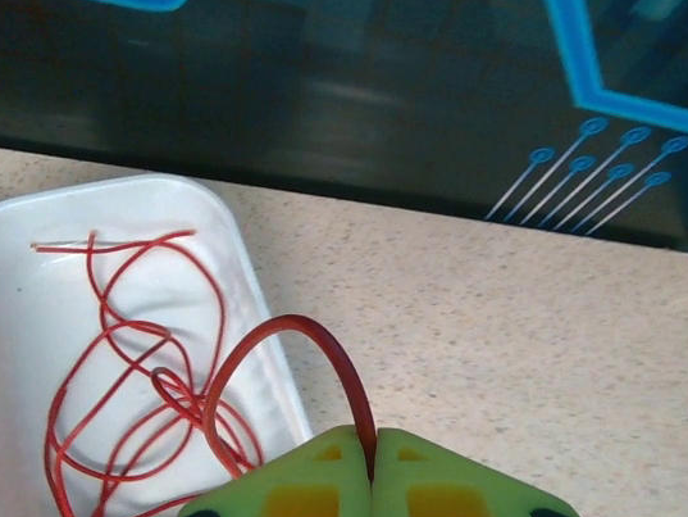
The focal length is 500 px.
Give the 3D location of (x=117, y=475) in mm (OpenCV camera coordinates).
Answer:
(-136, 130, 301)

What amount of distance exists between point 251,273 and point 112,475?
14.6cm

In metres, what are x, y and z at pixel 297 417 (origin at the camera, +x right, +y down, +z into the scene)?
(-0.026, 0.090, 0.282)

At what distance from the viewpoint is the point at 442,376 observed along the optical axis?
380 millimetres

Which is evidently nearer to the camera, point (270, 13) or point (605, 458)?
point (270, 13)

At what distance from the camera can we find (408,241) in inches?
16.79

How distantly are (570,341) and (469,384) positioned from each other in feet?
0.353

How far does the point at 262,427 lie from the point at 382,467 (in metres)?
0.272

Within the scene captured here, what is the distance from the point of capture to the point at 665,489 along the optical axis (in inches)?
14.92

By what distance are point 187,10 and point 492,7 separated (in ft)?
0.559

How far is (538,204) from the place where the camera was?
0.445 meters

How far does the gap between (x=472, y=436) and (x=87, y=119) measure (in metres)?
0.360

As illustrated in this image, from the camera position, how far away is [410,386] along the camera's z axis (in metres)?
0.371

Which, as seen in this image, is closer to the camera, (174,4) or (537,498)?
(537,498)

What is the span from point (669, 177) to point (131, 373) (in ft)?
1.440

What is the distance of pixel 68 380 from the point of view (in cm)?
31.7

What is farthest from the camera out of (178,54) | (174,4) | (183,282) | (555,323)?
(555,323)

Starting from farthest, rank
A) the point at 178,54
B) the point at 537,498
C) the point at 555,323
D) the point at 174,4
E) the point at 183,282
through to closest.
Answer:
the point at 555,323 → the point at 183,282 → the point at 178,54 → the point at 174,4 → the point at 537,498

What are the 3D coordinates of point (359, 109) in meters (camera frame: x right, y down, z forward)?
(0.011, -0.103, 0.349)

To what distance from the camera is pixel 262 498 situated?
0.222 feet

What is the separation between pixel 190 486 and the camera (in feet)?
1.008

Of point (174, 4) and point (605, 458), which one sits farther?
point (605, 458)

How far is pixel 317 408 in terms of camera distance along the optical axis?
350 mm
